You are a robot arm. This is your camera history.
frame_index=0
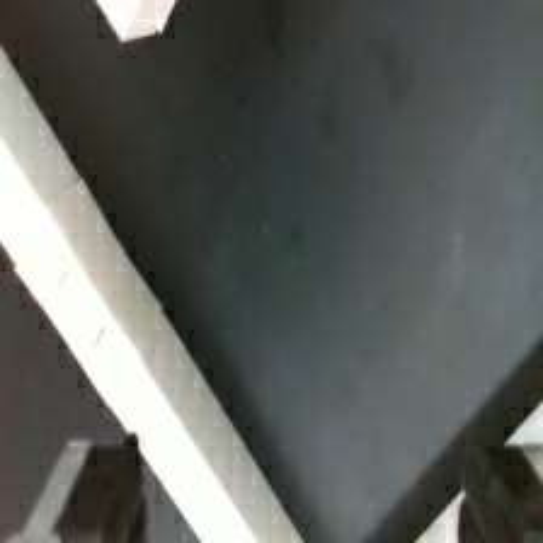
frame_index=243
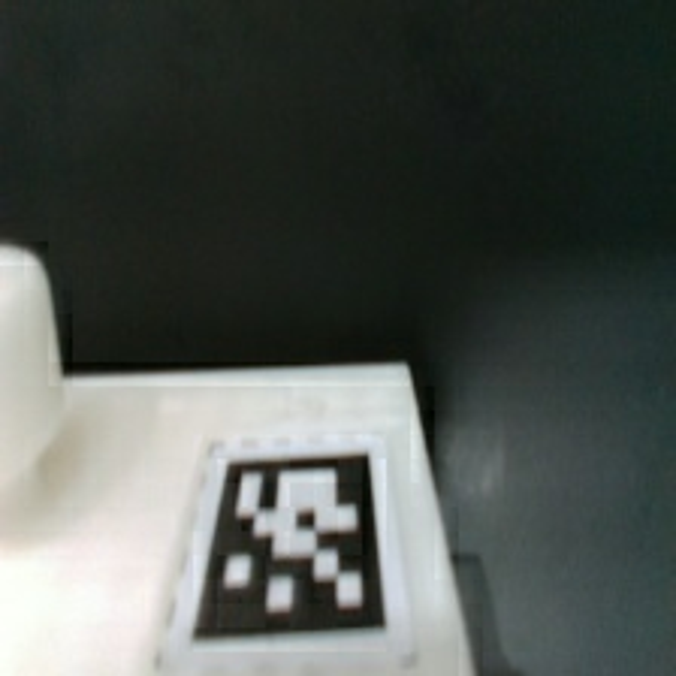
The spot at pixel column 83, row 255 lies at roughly 9 cm from the camera.
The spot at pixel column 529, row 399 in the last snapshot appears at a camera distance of 9 cm.
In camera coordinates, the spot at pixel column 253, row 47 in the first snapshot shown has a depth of 17 cm.
